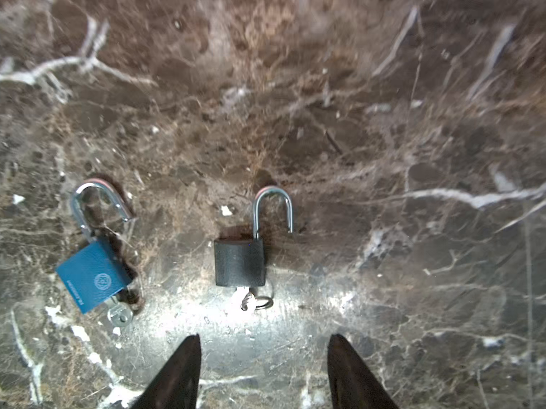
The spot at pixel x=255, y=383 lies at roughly 0.166 m from the camera.
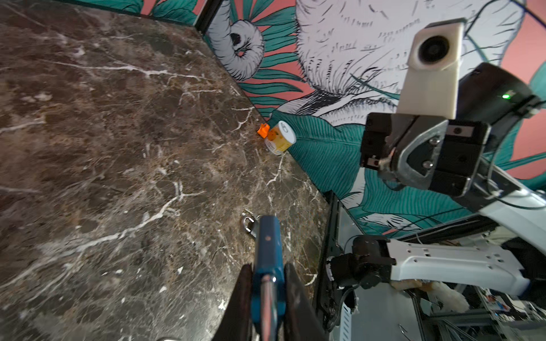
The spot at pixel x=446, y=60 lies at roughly 0.167 m from the camera.
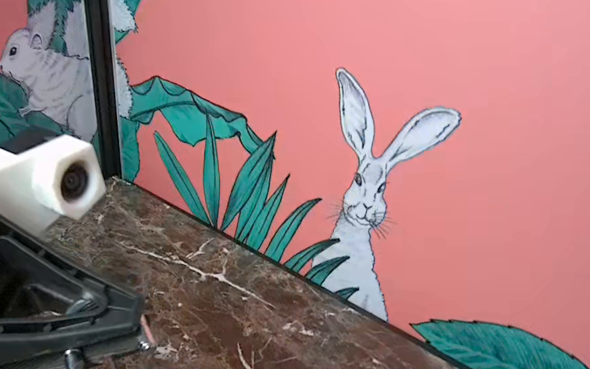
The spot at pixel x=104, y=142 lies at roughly 0.895 m from the camera.
